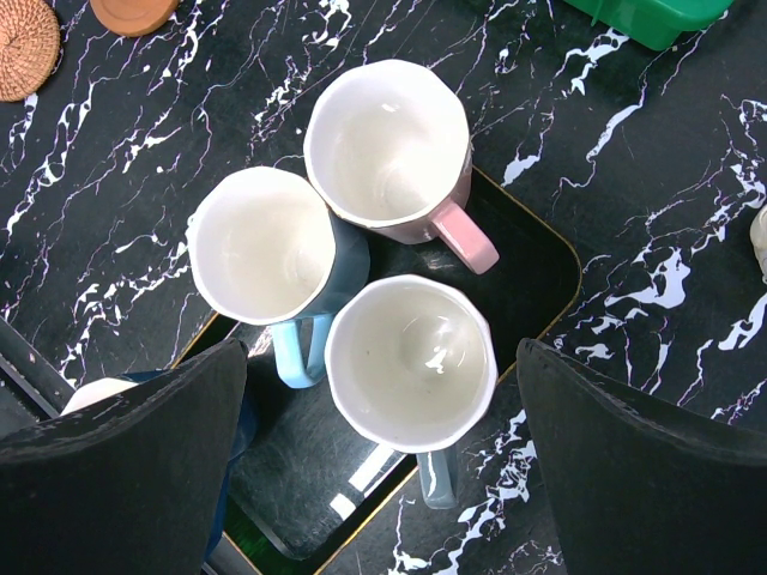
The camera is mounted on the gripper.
> If air were blown at the wooden coaster @ <124, 17> from the photo's middle outward, which way would the wooden coaster @ <124, 17> be pushed, right or left?
Options: left | right
left
> Sliding a ruler held flat across the picture from its top edge downward, which of the handle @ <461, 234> or the cup does the ruler reach first?
Options: the handle | the cup
the cup
> Which side edge of the image is the wooden coaster @ <124, 17> not close to, left or right?
Options: right | left
right
